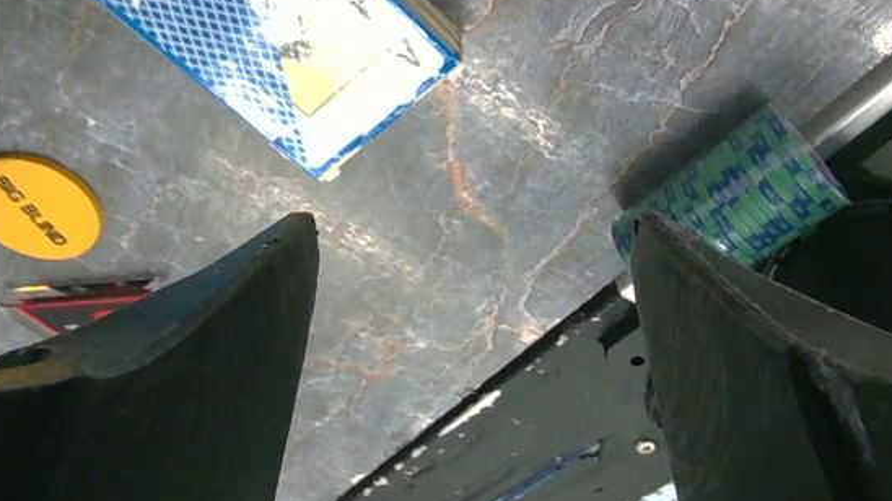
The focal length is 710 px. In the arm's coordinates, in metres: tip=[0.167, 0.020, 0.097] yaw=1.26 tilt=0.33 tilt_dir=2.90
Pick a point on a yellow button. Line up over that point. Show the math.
Yellow button: at (31, 202)
Spot straight below the gripper: (483, 48)
Error right in the image: about -0.167 m
Error up in the image: about -0.062 m
Image right, in the arm's axes = (cos(yaw), sin(yaw)) = (cos(1.26), sin(1.26)) = (0.306, 0.952)
Image up, in the arm's axes = (-sin(yaw), cos(yaw)) = (-0.952, 0.306)
Move = error right * image right + error up * image up = -0.167 * (0.306, 0.952) + (-0.062) * (-0.952, 0.306) = (0.008, -0.178) m
Target = tip + move = (0.167, 0.020) + (0.008, -0.178) = (0.175, -0.158) m
Length of the move = sqrt(0.008^2 + (-0.178)^2) = 0.178 m
Lined up before moving (within 0.02 m)? 0.178 >= 0.02, so no
